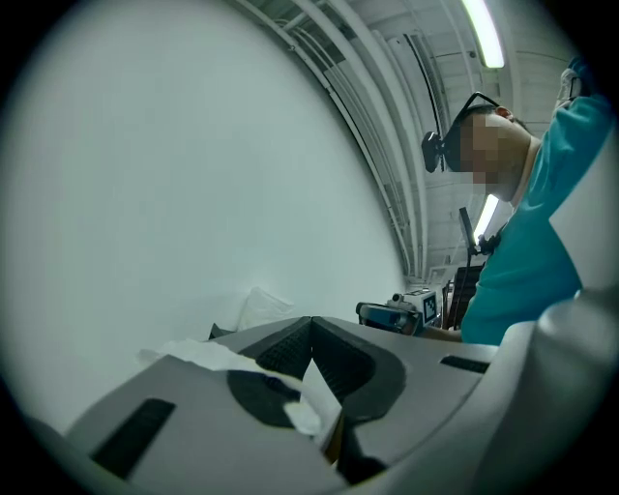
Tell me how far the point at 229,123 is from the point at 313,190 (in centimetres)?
37.7

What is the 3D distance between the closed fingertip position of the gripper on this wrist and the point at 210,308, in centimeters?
25.9

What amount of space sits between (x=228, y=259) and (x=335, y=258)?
463 mm

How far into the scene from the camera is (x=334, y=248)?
0.651 meters

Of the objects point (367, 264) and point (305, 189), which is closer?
point (305, 189)

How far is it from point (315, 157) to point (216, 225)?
1.784 feet

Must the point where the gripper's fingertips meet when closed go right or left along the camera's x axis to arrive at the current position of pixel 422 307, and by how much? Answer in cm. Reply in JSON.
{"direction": "right", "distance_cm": 22.1}

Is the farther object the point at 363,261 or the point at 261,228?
the point at 363,261

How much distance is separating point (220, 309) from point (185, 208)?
0.216 meters

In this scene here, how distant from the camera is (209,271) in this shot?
0.846ft

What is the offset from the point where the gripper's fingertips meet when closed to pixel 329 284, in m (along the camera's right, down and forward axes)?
(0.075, 0.106, 0.488)

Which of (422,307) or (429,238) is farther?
(429,238)

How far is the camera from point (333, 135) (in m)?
0.799

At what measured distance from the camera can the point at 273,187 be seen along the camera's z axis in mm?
407

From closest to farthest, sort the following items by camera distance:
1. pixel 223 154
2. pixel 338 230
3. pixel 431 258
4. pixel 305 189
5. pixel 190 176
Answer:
pixel 190 176 → pixel 223 154 → pixel 305 189 → pixel 338 230 → pixel 431 258

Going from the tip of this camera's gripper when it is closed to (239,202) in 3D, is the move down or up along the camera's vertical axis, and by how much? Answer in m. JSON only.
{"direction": "up", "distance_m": 0.160}

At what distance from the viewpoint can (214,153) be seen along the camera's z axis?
27.1 centimetres

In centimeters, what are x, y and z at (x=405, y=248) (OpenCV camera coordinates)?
(166.2, 3.8, 226.1)

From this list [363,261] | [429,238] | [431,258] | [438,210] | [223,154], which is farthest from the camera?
[431,258]

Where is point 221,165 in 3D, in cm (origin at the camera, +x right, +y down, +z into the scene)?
(-20.8, -19.0, 28.6)

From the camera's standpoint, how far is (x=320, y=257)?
0.563 meters

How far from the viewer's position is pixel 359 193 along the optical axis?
3.352ft

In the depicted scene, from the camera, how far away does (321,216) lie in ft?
1.956

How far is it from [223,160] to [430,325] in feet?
1.983

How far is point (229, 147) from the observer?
301mm

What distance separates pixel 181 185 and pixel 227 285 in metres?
0.229

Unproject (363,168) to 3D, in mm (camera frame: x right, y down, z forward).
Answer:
(489, -715, 1197)
